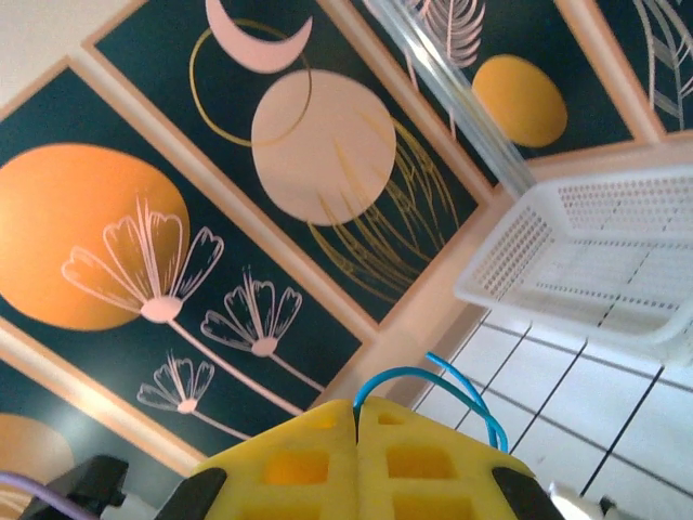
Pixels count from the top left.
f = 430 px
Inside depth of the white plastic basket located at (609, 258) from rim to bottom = 10 cm
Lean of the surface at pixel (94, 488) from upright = 29 deg
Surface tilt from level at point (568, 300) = 0 deg
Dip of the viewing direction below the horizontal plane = 19 deg
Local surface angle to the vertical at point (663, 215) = 11 deg
